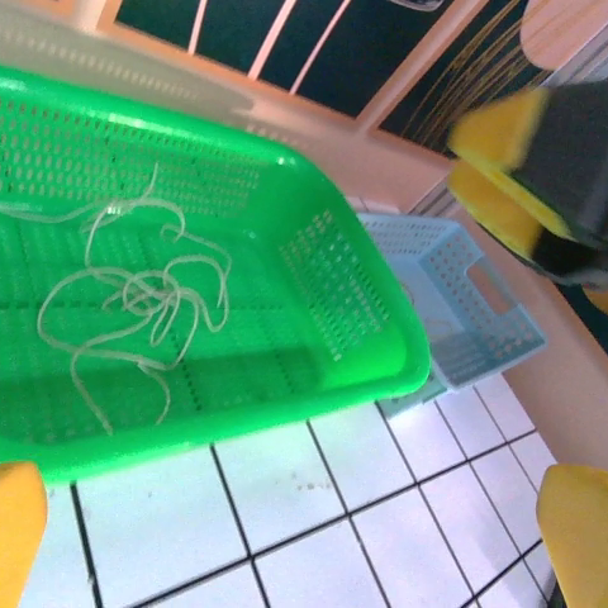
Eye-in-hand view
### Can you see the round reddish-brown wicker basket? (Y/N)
N

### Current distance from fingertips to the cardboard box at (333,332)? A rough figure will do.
not in view

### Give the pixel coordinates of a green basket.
(198,424)

